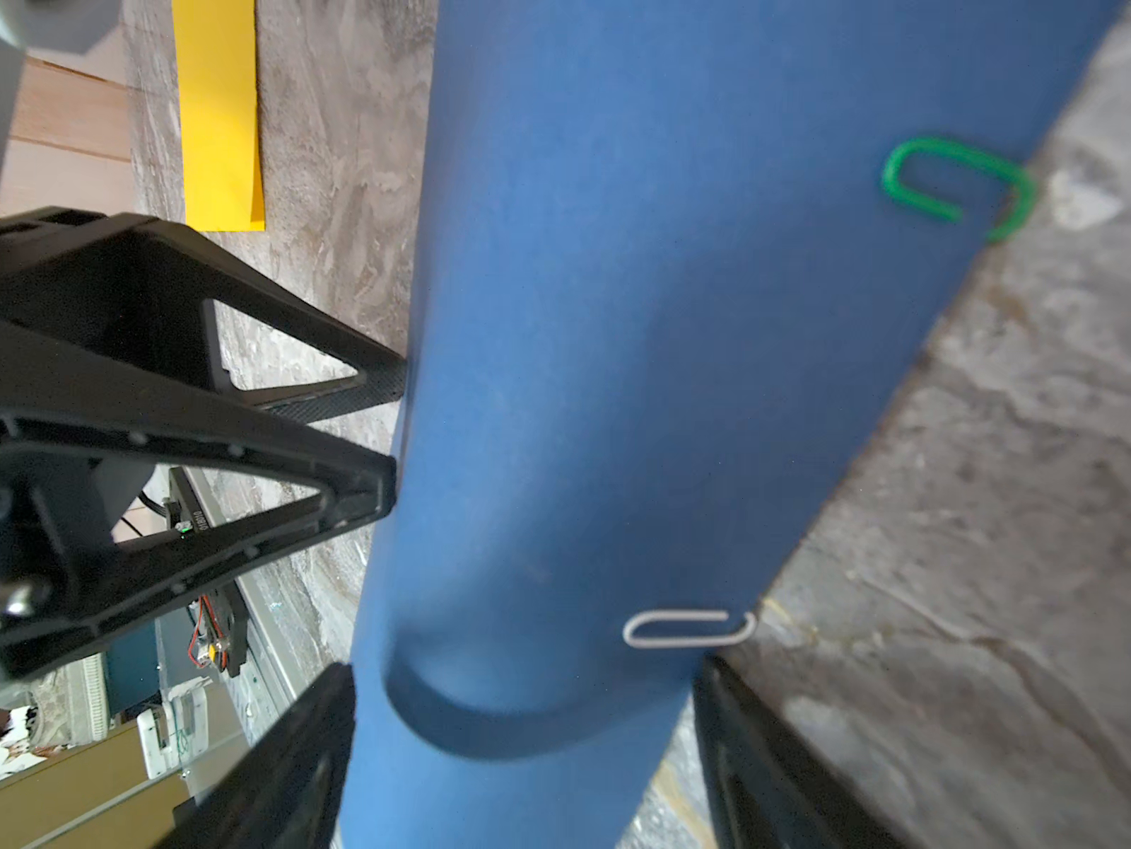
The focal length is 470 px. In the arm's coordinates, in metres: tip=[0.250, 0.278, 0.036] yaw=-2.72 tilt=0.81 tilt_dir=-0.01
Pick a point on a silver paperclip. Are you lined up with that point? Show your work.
Silver paperclip: at (689, 631)
Where the gripper would land if lowered vertically: (609, 630)
Error right in the picture ≈ 0.021 m
Error up in the picture ≈ 0.011 m
Picture right, in the arm's axes = (cos(yaw), sin(yaw)) = (cos(-2.72), sin(-2.72)) = (-0.912, -0.409)
Picture up, in the arm's axes = (-sin(yaw), cos(yaw)) = (0.409, -0.912)
Move = error right × picture right + error up × picture up = 0.021 × (-0.912, -0.409) + 0.011 × (0.409, -0.912) = (-0.015, -0.019) m
Target = tip + move = (0.250, 0.278) + (-0.015, -0.019) = (0.235, 0.259) m
Distance to move = √((-0.015)² + (-0.019)²) = 0.024 m
Lined up (within 0.02 m)? 0.024 ≥ 0.02, so no
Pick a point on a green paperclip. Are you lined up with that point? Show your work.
Green paperclip: at (956, 184)
Where the gripper would land if lowered vertically: (609, 630)
Error right in the picture ≈ 0.054 m
Error up in the picture ≈ 0.083 m
Picture right, in the arm's axes = (cos(yaw), sin(yaw)) = (cos(-2.72), sin(-2.72)) = (-0.912, -0.409)
Picture up, in the arm's axes = (-sin(yaw), cos(yaw)) = (0.409, -0.912)
Move = error right × picture right + error up × picture up = 0.054 × (-0.912, -0.409) + 0.083 × (0.409, -0.912) = (-0.015, -0.098) m
Target = tip + move = (0.250, 0.278) + (-0.015, -0.098) = (0.235, 0.180) m
Distance to move = √((-0.015)² + (-0.098)²) = 0.099 m
Lined up (within 0.02 m)? 0.099 ≥ 0.02, so no
